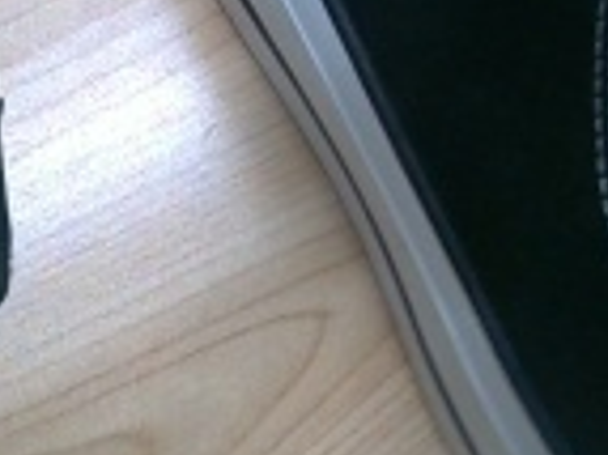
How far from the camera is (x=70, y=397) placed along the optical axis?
15.9cm

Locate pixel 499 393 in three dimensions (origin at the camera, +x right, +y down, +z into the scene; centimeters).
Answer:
(3.4, 2.8, 16.6)

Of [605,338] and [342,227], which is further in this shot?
[342,227]

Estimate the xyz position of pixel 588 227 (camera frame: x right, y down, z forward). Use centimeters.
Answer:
(4.6, 0.0, 15.4)

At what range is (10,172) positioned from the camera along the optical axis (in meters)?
0.168

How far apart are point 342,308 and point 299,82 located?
0.045m

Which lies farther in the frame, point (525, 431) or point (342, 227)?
point (342, 227)

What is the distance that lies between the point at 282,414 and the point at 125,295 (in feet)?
0.117

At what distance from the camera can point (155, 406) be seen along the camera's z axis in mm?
164

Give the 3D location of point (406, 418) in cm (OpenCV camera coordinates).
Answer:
(1.9, 3.5, 17.8)

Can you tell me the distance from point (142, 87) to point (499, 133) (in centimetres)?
7.1

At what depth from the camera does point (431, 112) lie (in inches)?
6.52

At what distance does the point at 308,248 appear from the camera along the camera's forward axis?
183mm

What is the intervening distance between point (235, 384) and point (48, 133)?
5.8 cm

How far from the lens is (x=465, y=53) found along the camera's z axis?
0.530ft

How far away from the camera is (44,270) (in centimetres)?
16.5

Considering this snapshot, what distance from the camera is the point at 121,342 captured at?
0.165 metres

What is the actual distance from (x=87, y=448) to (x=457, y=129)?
0.275 feet

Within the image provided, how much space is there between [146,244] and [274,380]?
34 mm

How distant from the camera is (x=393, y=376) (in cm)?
18.0
